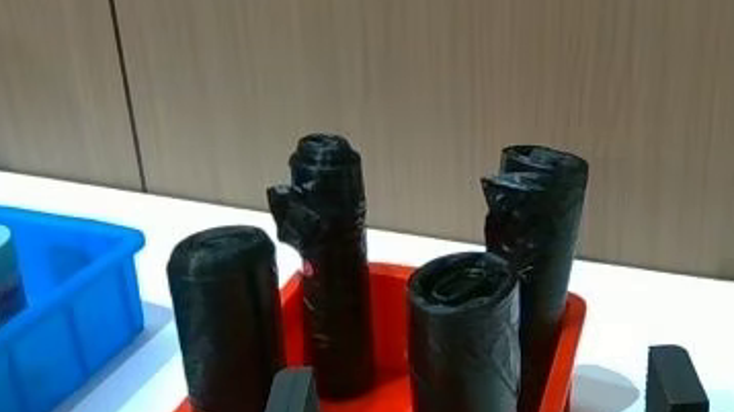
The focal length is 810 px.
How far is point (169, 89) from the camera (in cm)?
71.2
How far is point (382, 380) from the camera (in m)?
0.499
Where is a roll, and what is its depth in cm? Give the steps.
Location: (464, 361)
Edges: (414, 402), (518, 400)
Size in the image = √((518 − 414)² + (402 − 400)²) = 104 px
Actual size ≈ 4.2 cm
Depth = focal length × actual size / size in the image = 810 × 4.2 / 104 = 32.7 cm
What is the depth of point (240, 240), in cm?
33.7
